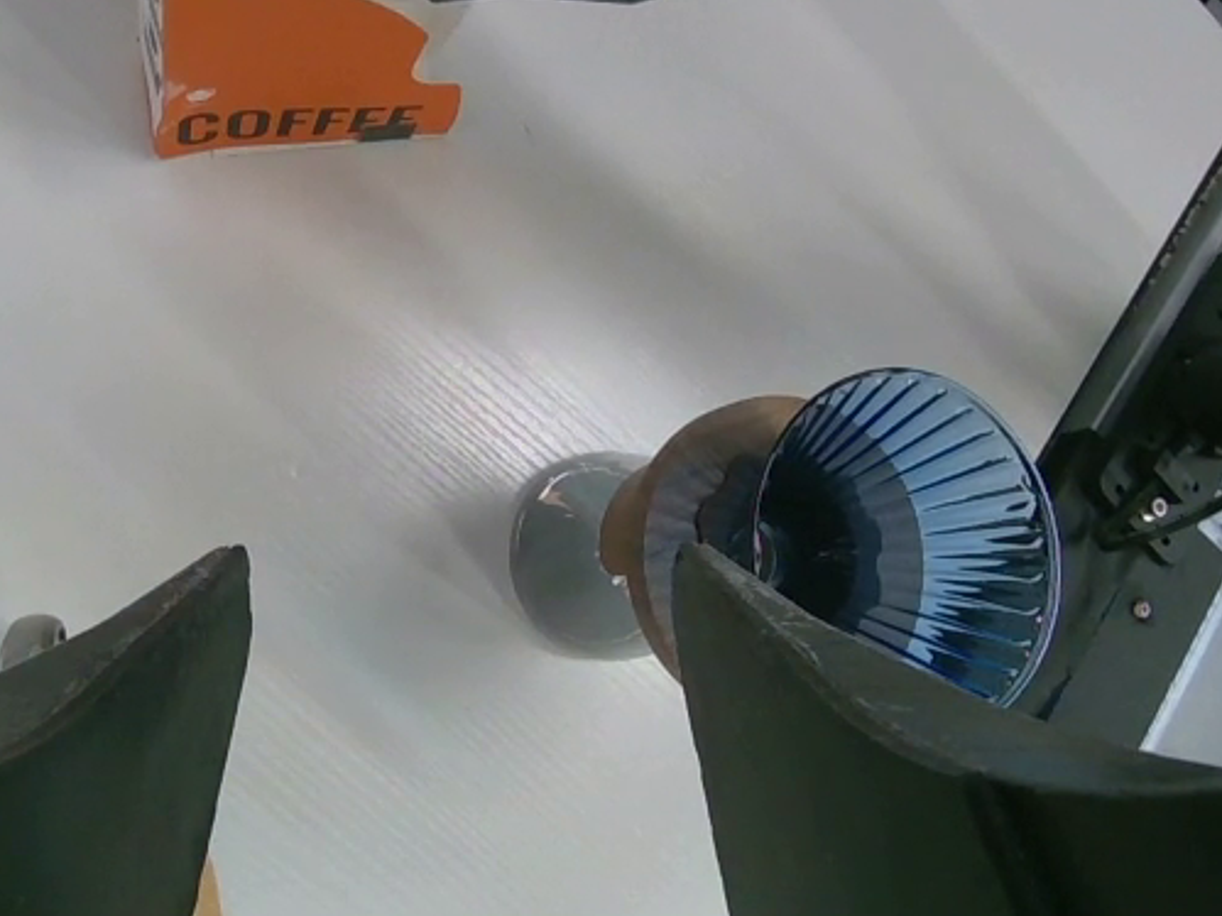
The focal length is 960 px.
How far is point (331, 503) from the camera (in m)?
0.392
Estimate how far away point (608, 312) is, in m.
0.441
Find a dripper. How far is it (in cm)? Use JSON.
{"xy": [904, 530], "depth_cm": 28.3}
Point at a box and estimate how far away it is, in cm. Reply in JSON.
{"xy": [280, 28], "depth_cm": 30.0}
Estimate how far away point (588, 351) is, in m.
0.436
